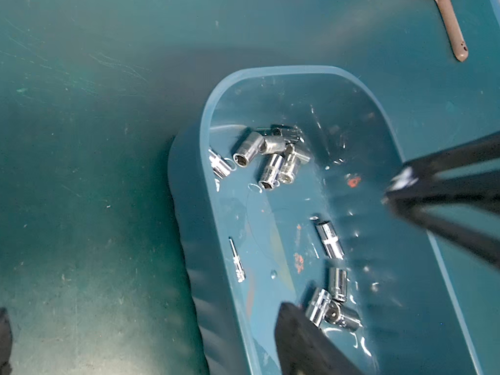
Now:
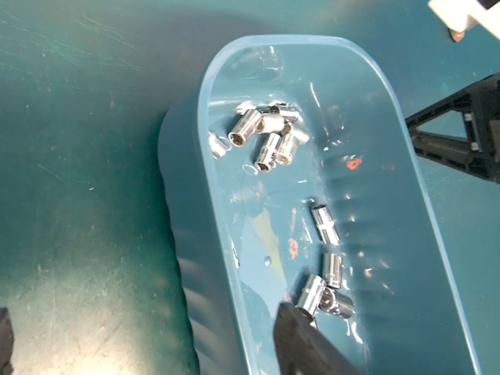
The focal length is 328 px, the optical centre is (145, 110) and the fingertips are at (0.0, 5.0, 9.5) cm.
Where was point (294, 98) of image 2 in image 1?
[295, 121]
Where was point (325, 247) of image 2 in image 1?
[330, 261]
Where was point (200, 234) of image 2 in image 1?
[206, 247]
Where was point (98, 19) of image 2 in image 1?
[113, 56]
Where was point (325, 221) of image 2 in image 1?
[330, 236]
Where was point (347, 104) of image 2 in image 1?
[347, 125]
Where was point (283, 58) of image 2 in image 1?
[282, 85]
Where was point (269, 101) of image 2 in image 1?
[272, 124]
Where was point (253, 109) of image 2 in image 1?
[256, 131]
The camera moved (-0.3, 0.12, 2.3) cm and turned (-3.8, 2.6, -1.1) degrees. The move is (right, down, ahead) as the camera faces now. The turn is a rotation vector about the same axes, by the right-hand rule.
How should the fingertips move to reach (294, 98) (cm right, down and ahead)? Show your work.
Same point in image 1: (295, 121)
Lens distortion: small
Corrected for the turn = (295, 121) rotated by (3.8, -2.6, 1.1) degrees = (277, 102)
Parallax in x = 277 - 294 = -17 px
Pixels from centre = 277 - 145 = 132 px
Depth = (focal length × move right - pixels from centre × move ahead) / parallax = (328 × (-0.3) - 132 × 2.3) / (-17) = (-98.4 - 303.6) / (-17) = -402 / (-17) = 23.6 cm
Right of the camera = (x - centre x) × depth / focal length = (294 - 145) × 23.6 / 328 = 10.7 cm
Down from the camera = (y - centre y) × depth / focal length = (98 - 110) × 23.6 / 328 = -0.9 cm
Offset = (right, down, depth) - fingertips = (10.7, -0.9, 23.6) - (0.0, 5.0, 9.5) = (10.7, -5.9, 14.1) cm
Between the fingers? no
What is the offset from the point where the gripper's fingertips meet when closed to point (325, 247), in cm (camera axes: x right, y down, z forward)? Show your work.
Same point in image 1: (330, 261)
Lens distortion: small, but non-square pixels can throw off triangulation
Estimated depth ≈ 23.4 cm
Right of the camera ≈ 12.8 cm
Down from the camera ≈ 9.1 cm
Offset = (right, down, depth) - fingertips = (12.8, 9.1, 23.4) - (0.0, 5.0, 9.5) = (12.8, 4.1, 13.9) cm
Between the fingers? no
